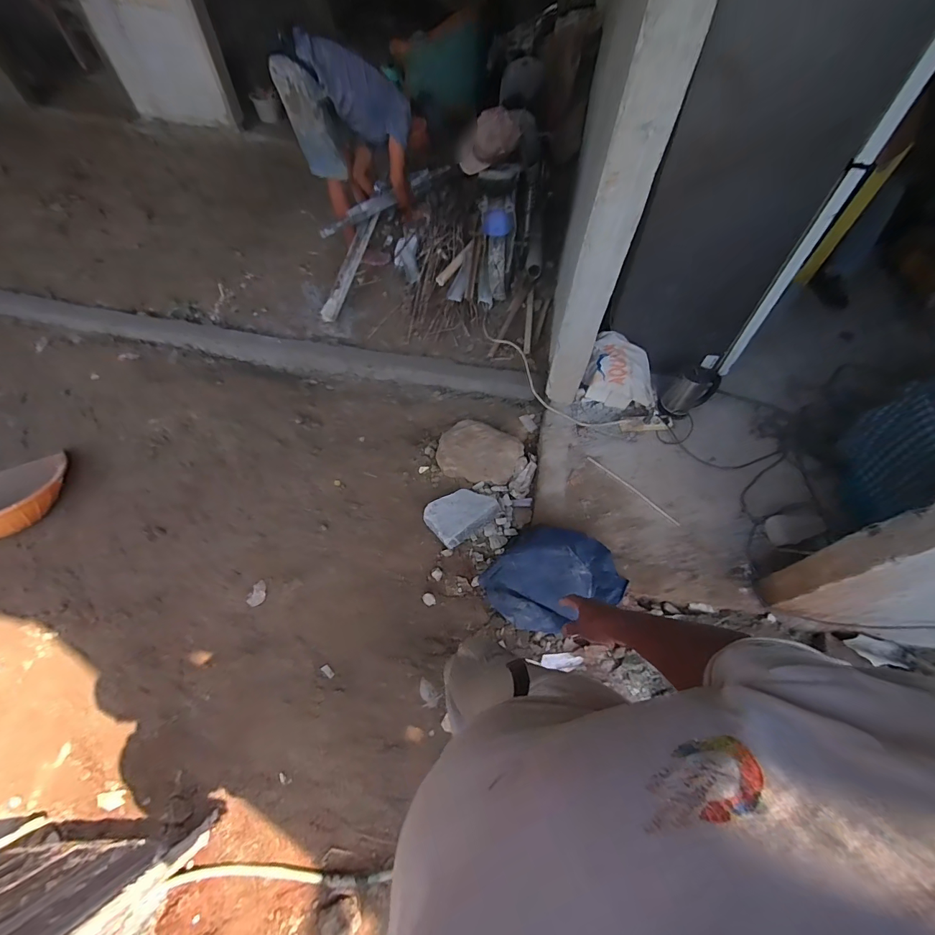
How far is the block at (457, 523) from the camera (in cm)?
154.9
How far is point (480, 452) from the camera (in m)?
1.628
